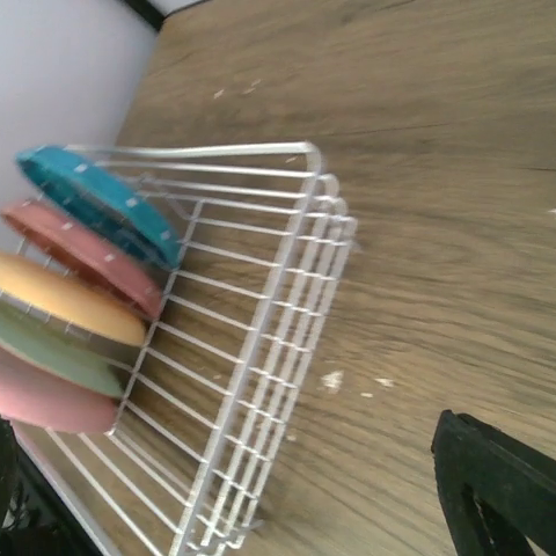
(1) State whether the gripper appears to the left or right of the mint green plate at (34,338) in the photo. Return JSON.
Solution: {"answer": "right"}
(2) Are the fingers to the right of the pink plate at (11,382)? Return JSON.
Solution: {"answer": true}
